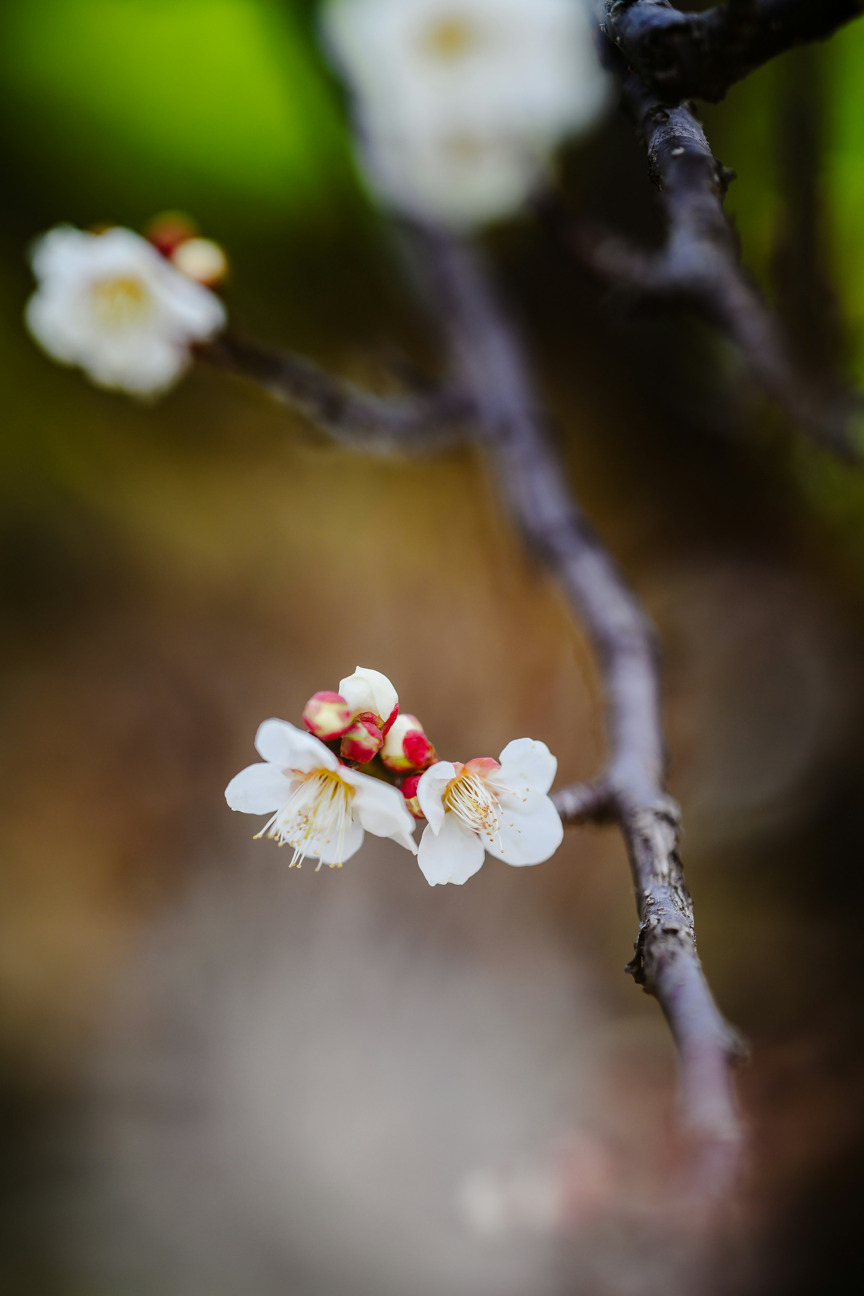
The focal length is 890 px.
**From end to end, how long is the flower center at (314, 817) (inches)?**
I make the flower center at (314, 817) about 0.5 in.

